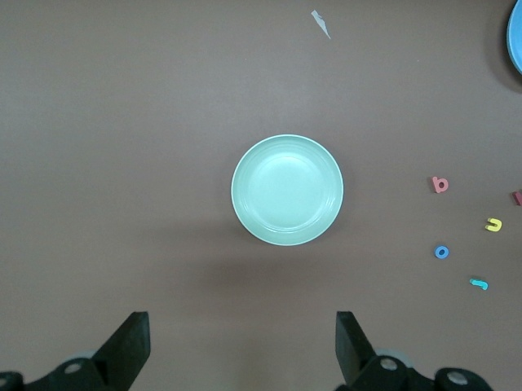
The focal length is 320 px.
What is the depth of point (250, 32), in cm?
54.1
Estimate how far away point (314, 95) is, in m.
0.558
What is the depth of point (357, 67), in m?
0.551
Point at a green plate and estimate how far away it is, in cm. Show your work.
Position in the image: (287, 179)
Edge pixels: (247, 229), (326, 150)
Apparent size = sqrt((326 - 247)**2 + (229 - 150)**2) = 112 px
True size ~ 19.7 cm
Distance from the camera = focal length * true size / apparent size = 320 * 19.7 / 112 = 56.3 cm
